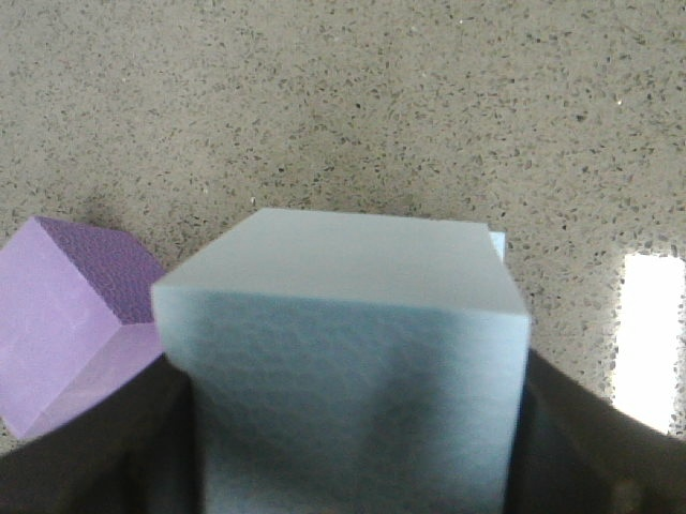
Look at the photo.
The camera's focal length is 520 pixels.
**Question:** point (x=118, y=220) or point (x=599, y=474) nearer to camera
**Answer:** Point (x=599, y=474).

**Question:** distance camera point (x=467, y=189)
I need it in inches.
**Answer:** About 9 in.

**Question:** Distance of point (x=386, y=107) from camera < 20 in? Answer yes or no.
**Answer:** Yes.

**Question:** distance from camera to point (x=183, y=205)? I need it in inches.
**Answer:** About 10 in.

